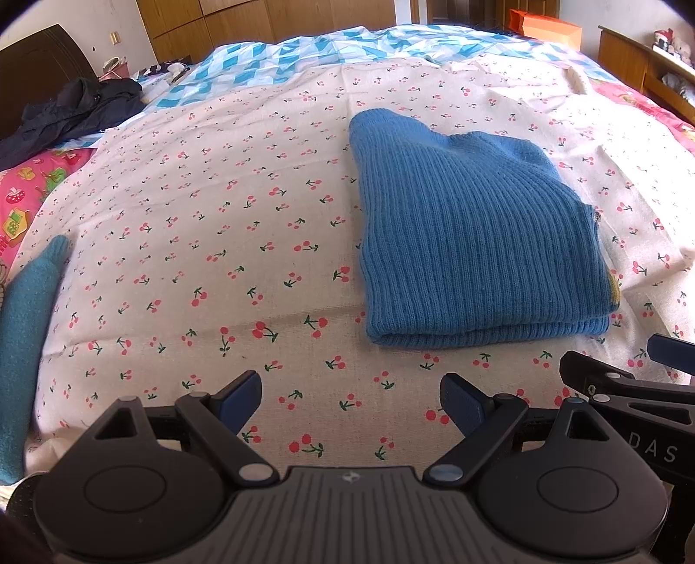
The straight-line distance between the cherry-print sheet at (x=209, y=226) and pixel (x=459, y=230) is 23.1 centimetres.
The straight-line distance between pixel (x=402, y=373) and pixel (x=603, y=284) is 13.8 centimetres.
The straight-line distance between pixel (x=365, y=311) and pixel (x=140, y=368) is 17.2 centimetres.
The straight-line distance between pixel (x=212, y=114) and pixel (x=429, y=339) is 55.7 centimetres.
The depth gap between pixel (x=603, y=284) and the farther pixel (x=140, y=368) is 5.1 centimetres.
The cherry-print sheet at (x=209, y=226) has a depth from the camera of 28.9 centimetres.
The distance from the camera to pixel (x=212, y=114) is 48.4 centimetres.
